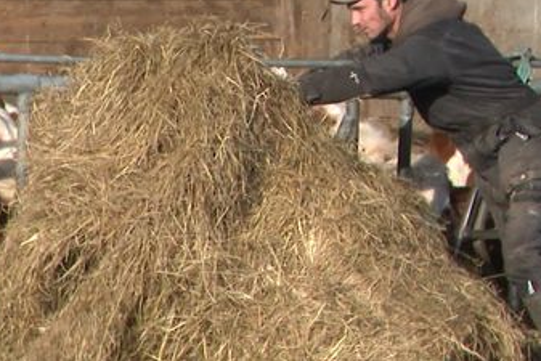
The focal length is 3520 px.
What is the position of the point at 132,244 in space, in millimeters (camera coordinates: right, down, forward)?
(-399, 185, 10172)

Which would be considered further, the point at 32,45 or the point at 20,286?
the point at 32,45

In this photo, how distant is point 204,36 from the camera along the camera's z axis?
1090 centimetres

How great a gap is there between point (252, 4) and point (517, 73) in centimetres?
880

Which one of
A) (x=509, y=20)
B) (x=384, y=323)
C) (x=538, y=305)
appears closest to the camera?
(x=384, y=323)

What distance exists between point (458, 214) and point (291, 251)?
5.47m

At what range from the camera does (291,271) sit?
33.9 ft

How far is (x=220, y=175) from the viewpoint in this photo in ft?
34.3

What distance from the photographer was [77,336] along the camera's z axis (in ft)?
33.0

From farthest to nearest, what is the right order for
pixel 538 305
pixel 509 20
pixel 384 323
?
pixel 509 20
pixel 538 305
pixel 384 323

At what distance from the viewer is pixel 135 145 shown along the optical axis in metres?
10.5

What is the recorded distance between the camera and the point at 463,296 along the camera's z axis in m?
10.4

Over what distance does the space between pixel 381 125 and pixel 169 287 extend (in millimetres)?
7272

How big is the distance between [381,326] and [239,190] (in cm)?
85

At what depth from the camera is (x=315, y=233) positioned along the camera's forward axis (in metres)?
10.5

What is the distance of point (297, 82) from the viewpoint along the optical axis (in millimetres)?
11325

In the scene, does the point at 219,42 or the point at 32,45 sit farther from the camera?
the point at 32,45

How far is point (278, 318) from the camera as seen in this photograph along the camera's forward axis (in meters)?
10.1

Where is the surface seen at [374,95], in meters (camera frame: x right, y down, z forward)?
(0.35, -0.28, 11.69)

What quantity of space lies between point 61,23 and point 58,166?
10.4 m

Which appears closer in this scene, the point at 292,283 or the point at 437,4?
the point at 292,283

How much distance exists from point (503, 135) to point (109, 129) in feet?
6.60

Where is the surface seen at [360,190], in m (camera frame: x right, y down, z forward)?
(0.28, 0.03, 10.81)
